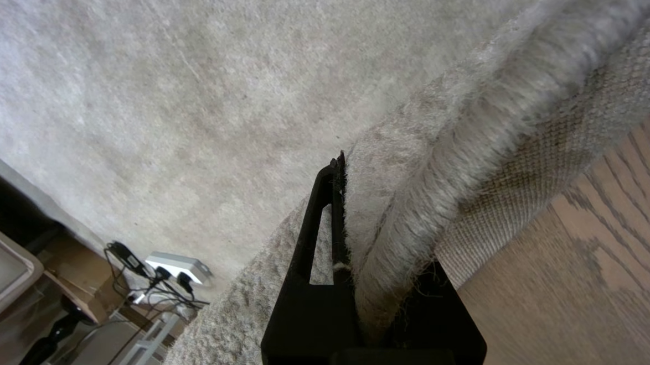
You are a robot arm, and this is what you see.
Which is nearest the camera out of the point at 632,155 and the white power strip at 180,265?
The point at 632,155

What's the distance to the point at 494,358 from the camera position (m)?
About 0.501 meters

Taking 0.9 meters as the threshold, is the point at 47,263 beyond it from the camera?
Yes

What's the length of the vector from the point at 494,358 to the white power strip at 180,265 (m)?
About 0.632 meters

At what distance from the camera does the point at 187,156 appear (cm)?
About 50.2 centimeters

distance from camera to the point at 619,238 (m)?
About 0.294 meters

